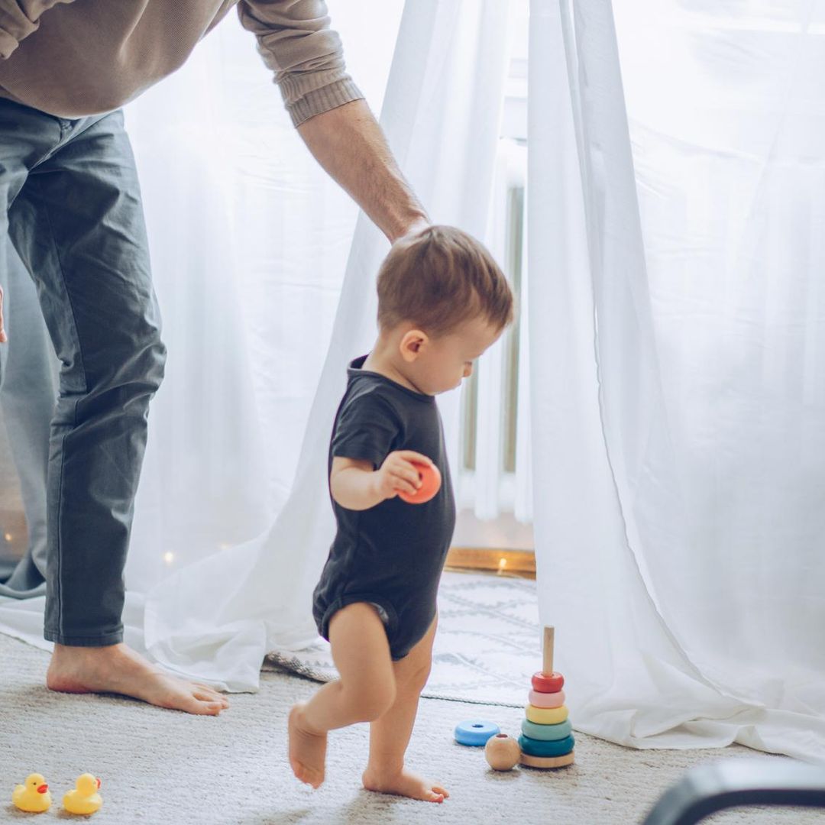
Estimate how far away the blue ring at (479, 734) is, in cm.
358.2
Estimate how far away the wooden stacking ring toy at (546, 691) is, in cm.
349.7
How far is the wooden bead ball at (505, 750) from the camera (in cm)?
347.5
